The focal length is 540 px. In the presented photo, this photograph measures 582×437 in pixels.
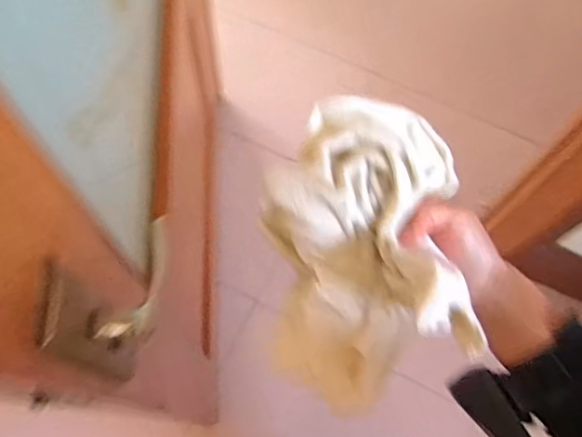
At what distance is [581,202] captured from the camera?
3.480ft

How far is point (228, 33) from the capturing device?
7.901 feet

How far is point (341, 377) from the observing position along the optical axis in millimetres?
414

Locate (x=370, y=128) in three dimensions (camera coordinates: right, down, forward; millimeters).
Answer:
(57, -64, 388)

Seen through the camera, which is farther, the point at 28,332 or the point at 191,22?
the point at 191,22

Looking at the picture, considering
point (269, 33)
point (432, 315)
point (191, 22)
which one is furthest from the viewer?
point (269, 33)

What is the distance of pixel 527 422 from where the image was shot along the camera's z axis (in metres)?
0.388

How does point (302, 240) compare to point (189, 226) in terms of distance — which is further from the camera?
point (189, 226)

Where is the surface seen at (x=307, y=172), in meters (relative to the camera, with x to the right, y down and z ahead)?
(0.012, -0.033, 0.388)

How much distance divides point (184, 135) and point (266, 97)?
1.386 m

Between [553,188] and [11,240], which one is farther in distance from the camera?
[553,188]

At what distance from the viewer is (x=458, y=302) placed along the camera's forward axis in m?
0.360

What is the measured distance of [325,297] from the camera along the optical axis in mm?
397

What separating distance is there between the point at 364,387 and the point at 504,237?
95.9cm

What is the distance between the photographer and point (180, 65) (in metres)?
1.087

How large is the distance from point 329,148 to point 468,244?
0.122 metres

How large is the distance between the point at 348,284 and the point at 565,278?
42.74 inches

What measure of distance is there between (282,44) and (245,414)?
65.57 inches

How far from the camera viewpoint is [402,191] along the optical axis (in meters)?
0.381

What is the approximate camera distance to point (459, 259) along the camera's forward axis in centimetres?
39.3

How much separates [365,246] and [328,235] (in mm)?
31

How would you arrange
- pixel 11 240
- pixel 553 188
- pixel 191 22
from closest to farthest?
pixel 11 240
pixel 191 22
pixel 553 188

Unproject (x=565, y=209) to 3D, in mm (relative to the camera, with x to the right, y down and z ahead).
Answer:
(555, -18, 1091)
